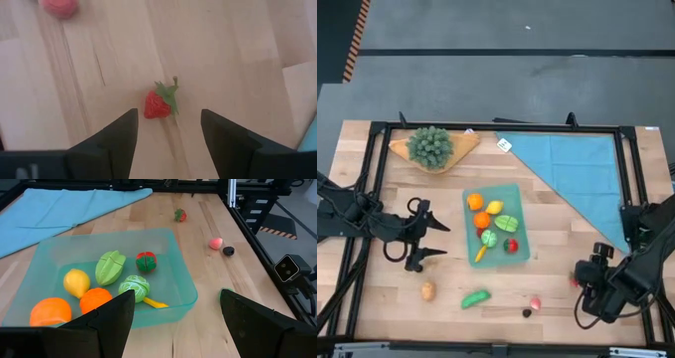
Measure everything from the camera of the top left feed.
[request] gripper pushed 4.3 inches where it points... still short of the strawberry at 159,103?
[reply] no
